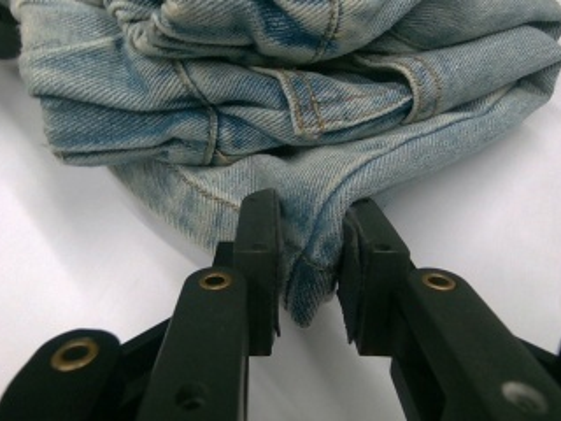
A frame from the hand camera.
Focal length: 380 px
farther from camera (the shorts at [298, 79] vs the denim at [307, 264])	the shorts
farther from camera (the surface at [498, 21] vs the surface at [526, 172])	the surface at [526, 172]
farther from camera (the surface at [507, 76] vs the surface at [409, 195])	the surface at [409, 195]
estimated 3D distance, the denim at [307, 264] to the shorts at [298, 79]	5.6 cm
Euclidean the surface at [405, 214]–the surface at [493, 25]	6.3 cm
the surface at [493, 25] z distance from camera	11.3 cm
